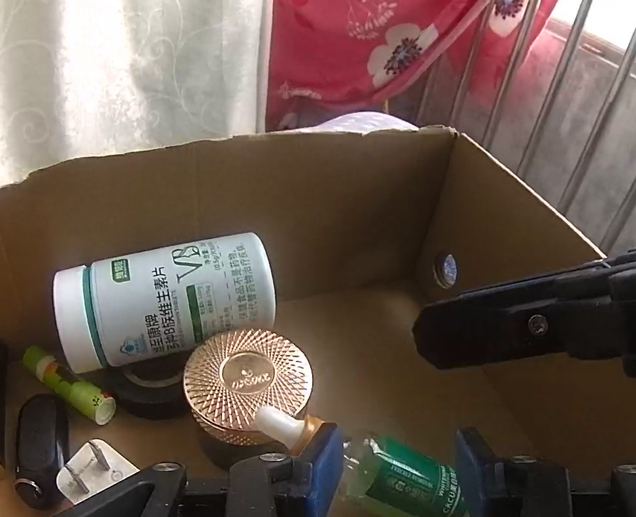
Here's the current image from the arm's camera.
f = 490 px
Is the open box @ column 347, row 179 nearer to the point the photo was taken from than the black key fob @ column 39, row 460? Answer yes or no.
No.
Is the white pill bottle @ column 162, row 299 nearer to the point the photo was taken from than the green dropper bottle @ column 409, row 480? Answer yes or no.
No.
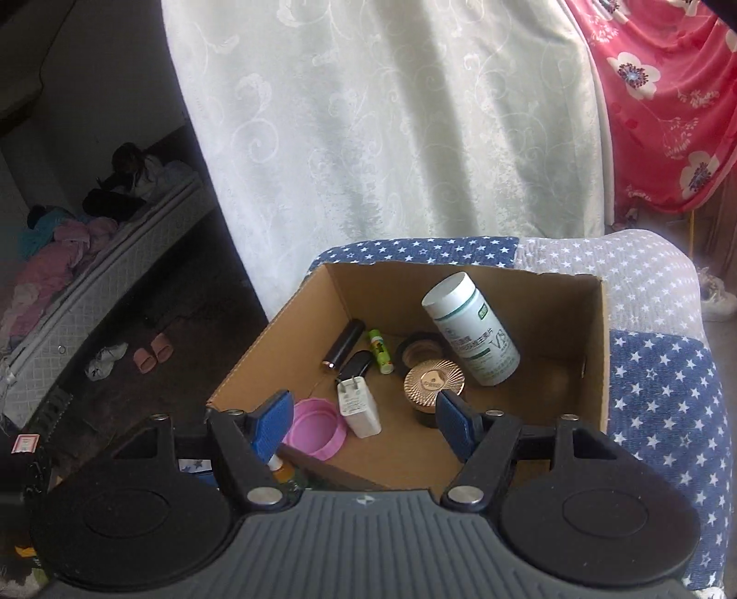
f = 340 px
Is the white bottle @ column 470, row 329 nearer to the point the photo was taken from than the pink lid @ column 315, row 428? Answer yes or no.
Yes.
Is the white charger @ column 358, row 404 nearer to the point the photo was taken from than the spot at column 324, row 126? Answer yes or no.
Yes.
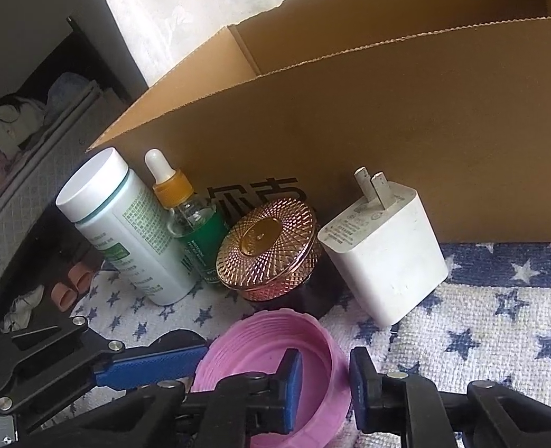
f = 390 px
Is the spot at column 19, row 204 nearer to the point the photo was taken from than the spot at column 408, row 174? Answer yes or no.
No.
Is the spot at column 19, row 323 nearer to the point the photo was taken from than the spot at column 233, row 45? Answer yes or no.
No.
